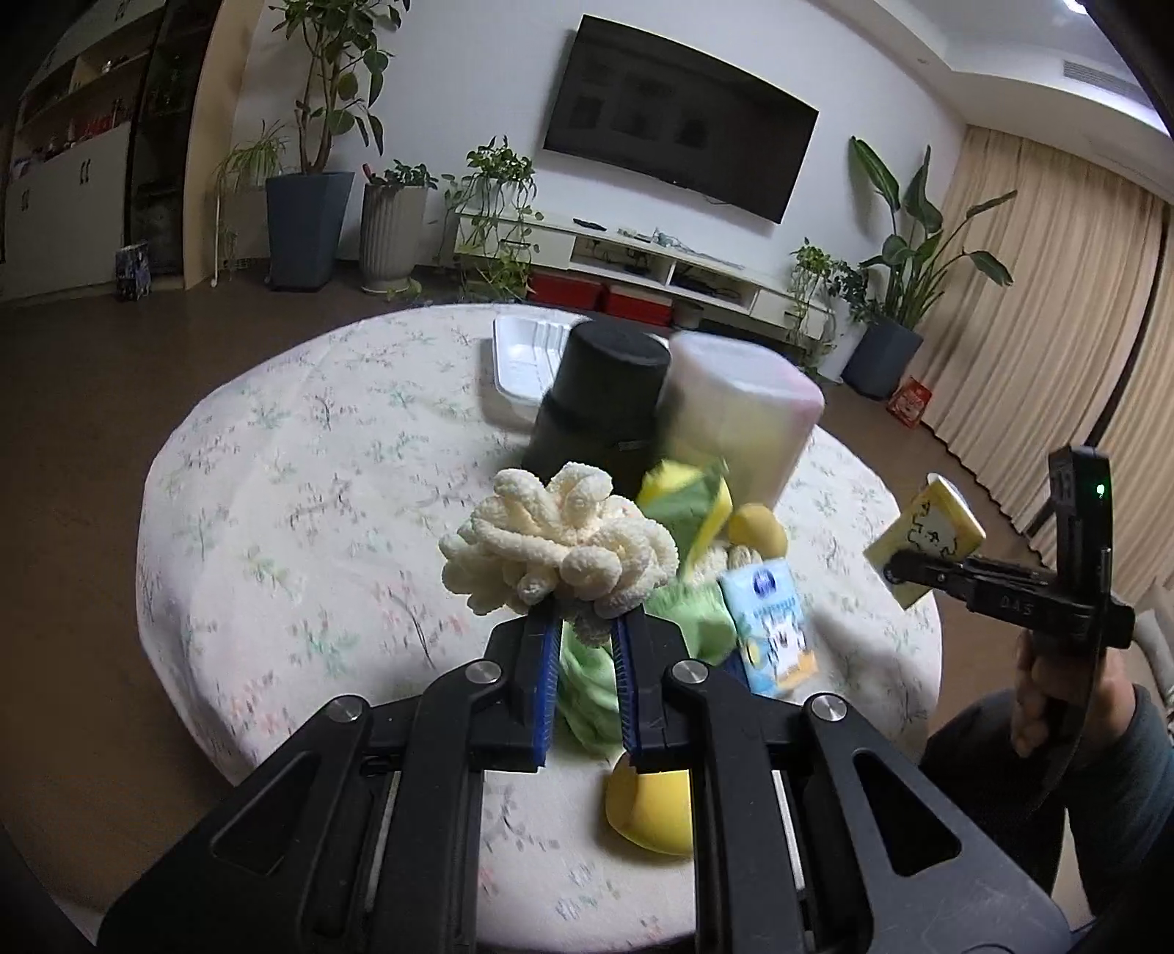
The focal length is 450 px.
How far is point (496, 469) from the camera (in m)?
0.328
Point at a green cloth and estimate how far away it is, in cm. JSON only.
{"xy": [588, 707], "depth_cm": 17.1}
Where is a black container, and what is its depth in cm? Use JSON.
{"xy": [596, 415], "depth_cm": 27.8}
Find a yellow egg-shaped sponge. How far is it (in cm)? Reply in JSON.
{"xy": [650, 809], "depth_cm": 14.0}
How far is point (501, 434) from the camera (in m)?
0.361
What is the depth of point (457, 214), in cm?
161.8
